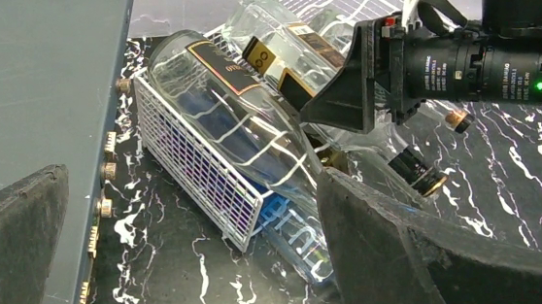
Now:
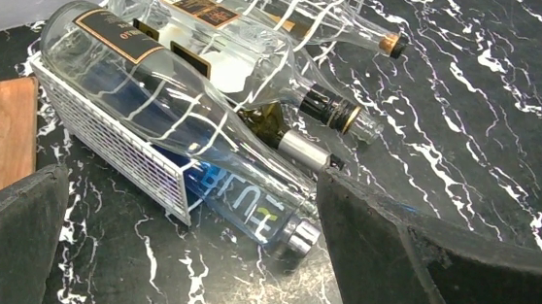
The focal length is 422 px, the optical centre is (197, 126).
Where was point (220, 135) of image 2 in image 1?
[299, 170]
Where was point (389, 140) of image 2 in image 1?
[442, 209]
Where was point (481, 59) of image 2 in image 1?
[541, 149]
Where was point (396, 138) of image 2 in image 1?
[450, 208]
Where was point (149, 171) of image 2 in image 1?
[222, 193]
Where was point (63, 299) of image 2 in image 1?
[117, 297]
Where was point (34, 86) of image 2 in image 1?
hidden
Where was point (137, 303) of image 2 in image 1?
out of view
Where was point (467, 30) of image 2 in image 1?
[530, 119]
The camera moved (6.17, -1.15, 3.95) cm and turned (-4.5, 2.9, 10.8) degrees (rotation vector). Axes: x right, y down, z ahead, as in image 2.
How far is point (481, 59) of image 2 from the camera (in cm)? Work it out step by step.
Match in image 1: (541, 149)
Lens distortion: too large to triangulate
Depth ≈ 58.1 cm
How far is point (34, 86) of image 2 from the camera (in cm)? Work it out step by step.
Match in image 1: hidden, so can't triangulate
Depth ≈ 58.0 cm
